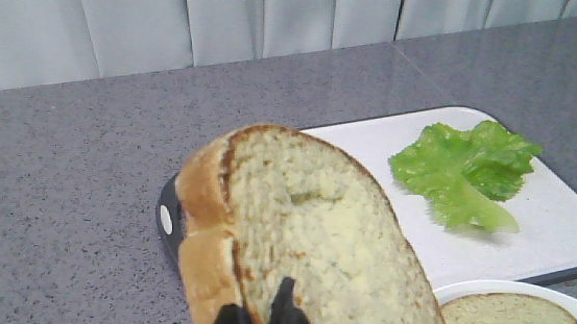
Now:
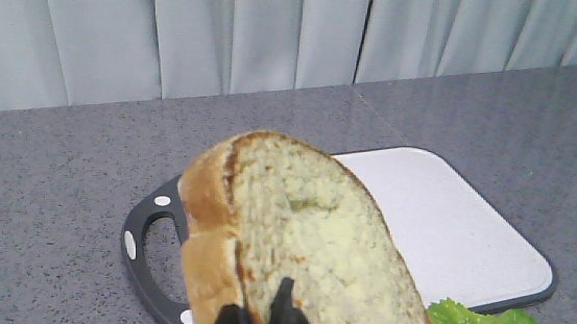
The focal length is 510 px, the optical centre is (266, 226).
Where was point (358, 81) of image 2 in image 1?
[399, 38]
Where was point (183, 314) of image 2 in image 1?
hidden
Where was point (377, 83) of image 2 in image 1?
[419, 39]
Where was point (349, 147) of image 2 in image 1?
[390, 109]
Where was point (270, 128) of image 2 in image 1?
[306, 92]
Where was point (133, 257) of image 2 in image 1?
[169, 232]
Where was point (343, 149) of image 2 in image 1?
[385, 111]
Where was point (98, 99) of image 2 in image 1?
[130, 70]
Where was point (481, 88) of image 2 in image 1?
[534, 38]
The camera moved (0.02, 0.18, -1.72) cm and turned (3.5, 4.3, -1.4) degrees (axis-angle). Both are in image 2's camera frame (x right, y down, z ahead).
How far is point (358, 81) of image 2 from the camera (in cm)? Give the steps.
Same point in image 1: (399, 38)
Lens distortion: small
Corrected for the turn = (399, 38) rotated by (-3.5, -4.3, 1.4) degrees = (361, 78)
Disparity in x = 361 - 358 = 3 px, too small to triangulate
Estimated depth ~ 75.6 cm
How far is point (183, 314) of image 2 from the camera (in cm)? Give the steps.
Same point in image 1: hidden, so can't triangulate
Estimated depth ~ 38.7 cm
